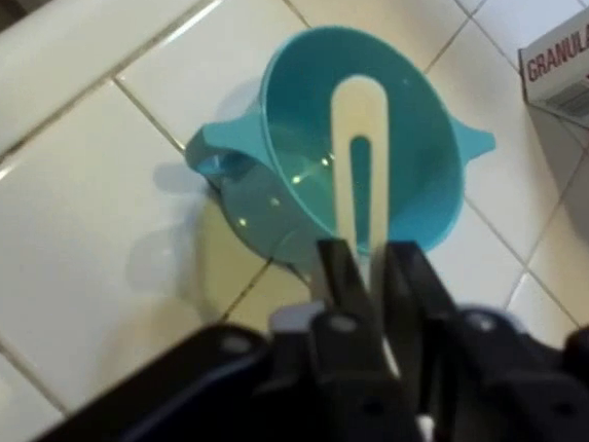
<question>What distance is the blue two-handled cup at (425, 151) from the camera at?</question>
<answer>13.0 inches</answer>
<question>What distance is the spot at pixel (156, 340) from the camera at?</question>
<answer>11.2 inches</answer>
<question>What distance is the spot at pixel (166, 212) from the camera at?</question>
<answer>12.0 inches</answer>
